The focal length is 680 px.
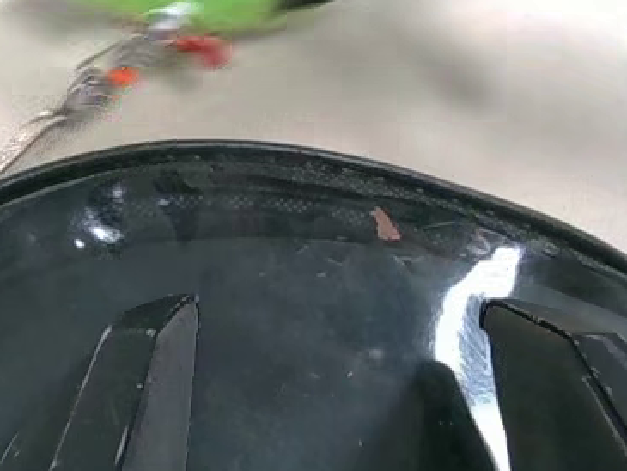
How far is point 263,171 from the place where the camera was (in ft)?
0.432

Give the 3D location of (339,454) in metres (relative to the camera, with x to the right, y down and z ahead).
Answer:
(0.004, 0.034, 0.105)

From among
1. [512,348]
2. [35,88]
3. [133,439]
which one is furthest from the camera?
[35,88]

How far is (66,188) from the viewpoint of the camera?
0.120m

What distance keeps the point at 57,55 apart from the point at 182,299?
3.44 inches

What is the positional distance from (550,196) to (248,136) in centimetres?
7.3

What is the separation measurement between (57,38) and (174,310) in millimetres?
100

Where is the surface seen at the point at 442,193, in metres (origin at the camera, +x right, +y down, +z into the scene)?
(0.025, -0.008, 0.136)

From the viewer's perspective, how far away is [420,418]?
0.110m

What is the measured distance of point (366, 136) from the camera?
6.42 inches

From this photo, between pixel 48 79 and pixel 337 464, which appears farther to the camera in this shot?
pixel 48 79

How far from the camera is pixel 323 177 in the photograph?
0.439 ft

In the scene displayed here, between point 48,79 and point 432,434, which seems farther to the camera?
point 48,79

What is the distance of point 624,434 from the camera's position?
6.8cm

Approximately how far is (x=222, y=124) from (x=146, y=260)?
0.047 meters

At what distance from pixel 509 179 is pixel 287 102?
0.056m

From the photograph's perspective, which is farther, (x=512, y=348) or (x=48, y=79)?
(x=48, y=79)

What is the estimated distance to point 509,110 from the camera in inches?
7.05

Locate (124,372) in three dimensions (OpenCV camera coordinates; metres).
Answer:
(-0.021, 0.015, 0.073)

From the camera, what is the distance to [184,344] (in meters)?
0.098

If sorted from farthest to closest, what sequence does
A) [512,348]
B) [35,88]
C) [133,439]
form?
[35,88] > [512,348] > [133,439]

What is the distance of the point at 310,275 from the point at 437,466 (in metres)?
0.040

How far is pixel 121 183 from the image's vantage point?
0.124 meters
